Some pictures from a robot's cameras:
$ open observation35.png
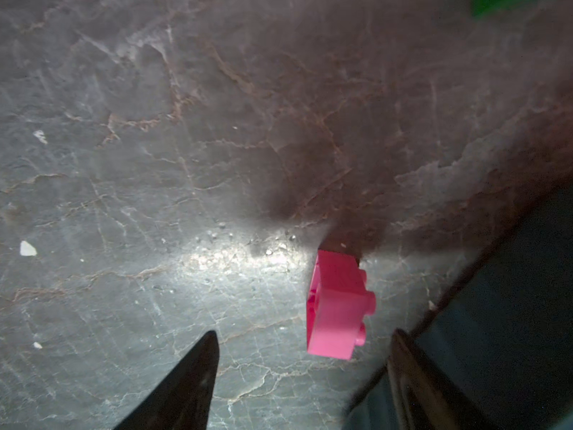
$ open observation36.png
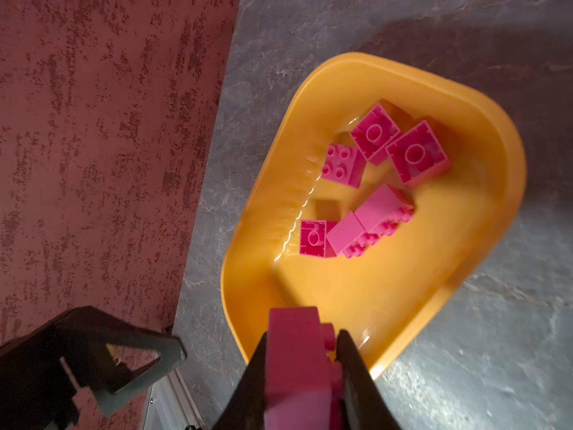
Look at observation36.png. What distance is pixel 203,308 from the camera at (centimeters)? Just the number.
42.3
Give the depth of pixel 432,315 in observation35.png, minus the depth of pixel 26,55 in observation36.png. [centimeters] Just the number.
-18.0
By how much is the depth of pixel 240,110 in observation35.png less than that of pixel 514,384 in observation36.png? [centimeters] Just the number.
3.7
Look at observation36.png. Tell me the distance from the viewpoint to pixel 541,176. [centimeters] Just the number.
13.5
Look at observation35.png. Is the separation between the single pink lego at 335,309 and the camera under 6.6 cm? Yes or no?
No.
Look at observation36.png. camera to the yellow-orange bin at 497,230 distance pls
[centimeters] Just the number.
10.0
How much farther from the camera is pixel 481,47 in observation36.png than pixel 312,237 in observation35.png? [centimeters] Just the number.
3.8
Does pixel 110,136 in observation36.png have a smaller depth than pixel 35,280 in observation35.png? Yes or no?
No.
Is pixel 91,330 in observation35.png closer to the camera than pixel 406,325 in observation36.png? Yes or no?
No.
